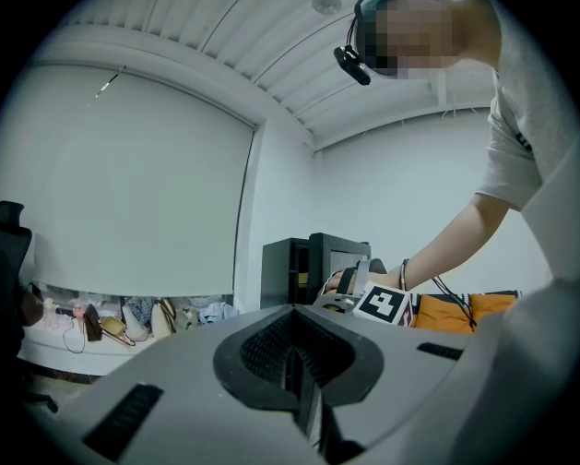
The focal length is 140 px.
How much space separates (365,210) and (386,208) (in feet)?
0.800

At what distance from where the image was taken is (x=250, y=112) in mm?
1294

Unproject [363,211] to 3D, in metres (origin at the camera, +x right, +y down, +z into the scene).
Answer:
(0.876, -0.251, 1.530)

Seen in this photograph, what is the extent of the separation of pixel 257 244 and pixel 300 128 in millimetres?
1737

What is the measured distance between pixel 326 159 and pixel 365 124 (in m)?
0.745

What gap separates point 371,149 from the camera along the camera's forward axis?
151.4 centimetres

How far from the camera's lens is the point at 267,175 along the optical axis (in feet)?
4.449

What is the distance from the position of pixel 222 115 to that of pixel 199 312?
76.56 inches

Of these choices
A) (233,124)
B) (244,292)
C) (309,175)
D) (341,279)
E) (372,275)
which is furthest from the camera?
(309,175)

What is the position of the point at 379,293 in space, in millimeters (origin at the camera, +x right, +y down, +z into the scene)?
(133, 91, 174)

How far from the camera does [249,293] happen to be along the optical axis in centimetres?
110.2

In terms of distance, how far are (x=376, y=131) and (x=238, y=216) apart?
81.47 inches

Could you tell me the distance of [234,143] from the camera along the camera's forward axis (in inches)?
51.19

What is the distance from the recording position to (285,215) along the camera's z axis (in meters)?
1.493

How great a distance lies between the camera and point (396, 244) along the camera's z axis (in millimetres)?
1258

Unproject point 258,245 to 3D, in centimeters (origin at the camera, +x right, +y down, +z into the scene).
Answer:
(-28.1, 12.0, 122.0)

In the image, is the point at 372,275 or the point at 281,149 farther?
the point at 281,149

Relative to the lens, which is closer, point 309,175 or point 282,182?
point 282,182

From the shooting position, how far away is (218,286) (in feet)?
3.721

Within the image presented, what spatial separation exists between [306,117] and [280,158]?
2.729ft

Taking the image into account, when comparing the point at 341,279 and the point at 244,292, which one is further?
the point at 244,292

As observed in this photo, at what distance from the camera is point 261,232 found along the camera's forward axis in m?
1.251

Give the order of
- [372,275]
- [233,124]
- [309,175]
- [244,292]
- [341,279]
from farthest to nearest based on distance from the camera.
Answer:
[309,175] → [233,124] → [244,292] → [341,279] → [372,275]
